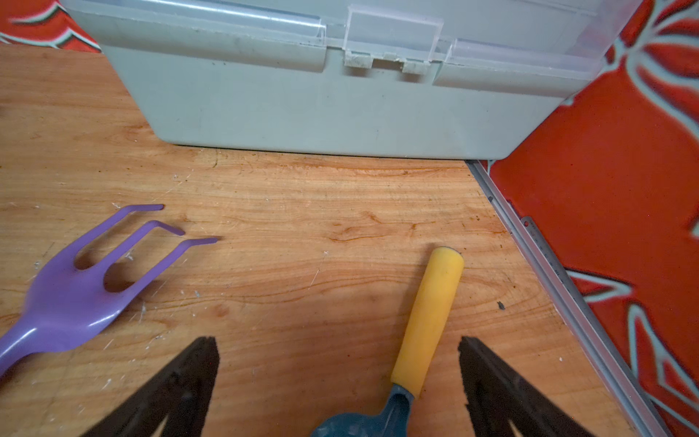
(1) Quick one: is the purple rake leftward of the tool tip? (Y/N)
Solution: Y
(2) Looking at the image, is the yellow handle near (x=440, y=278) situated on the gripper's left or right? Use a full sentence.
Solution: The lateral correction needed for the yellow handle is to the right.
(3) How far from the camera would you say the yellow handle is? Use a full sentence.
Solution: The distance between the lens and the yellow handle is 18.1cm.
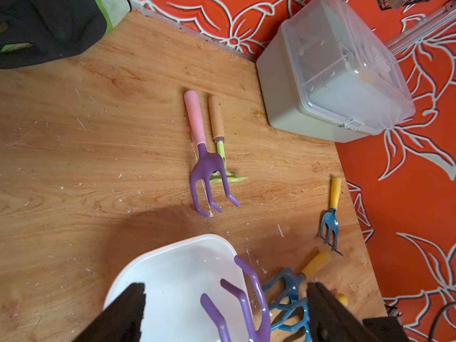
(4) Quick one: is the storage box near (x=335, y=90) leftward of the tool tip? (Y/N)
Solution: N
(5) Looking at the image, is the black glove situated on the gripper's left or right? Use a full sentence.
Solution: The lateral correction needed for the black glove is to the left.
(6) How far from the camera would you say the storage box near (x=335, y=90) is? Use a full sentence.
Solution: The distance between the lens and the storage box near (x=335, y=90) is 41.6cm.
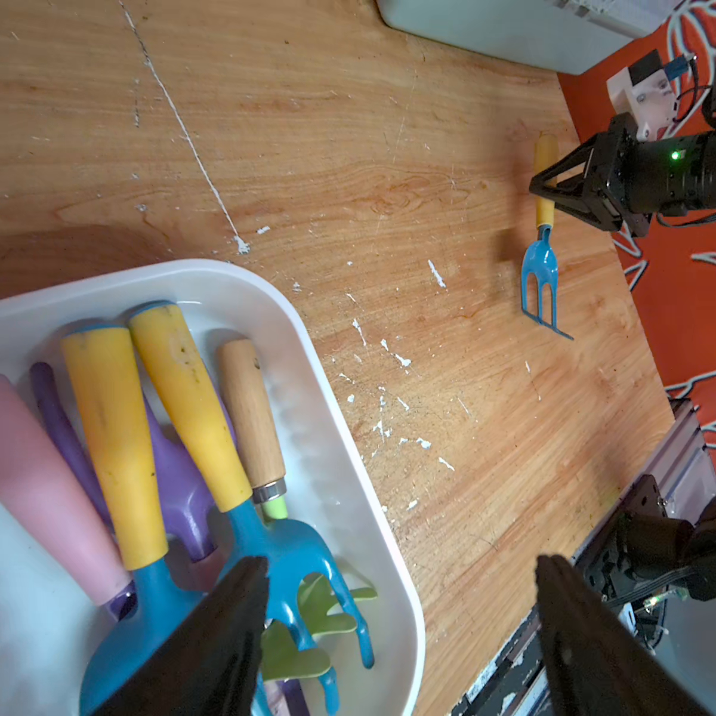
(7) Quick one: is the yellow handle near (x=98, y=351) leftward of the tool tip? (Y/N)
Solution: Y
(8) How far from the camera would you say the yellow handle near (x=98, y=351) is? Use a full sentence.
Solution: The distance between the lens and the yellow handle near (x=98, y=351) is 17.4cm.
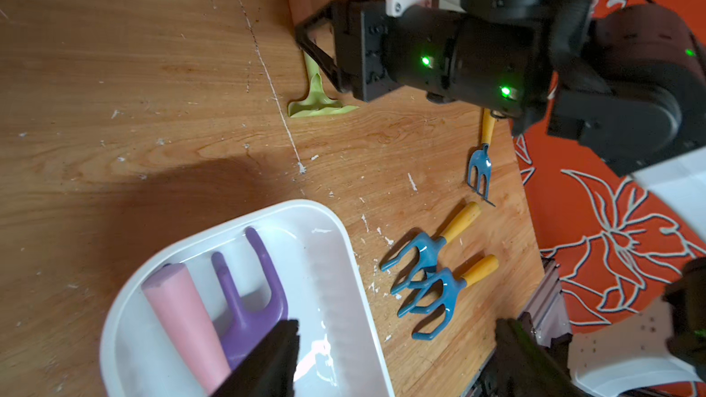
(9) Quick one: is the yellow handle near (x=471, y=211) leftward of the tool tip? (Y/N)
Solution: N
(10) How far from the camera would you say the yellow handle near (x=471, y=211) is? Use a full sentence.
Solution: The distance between the lens and the yellow handle near (x=471, y=211) is 49.9cm.
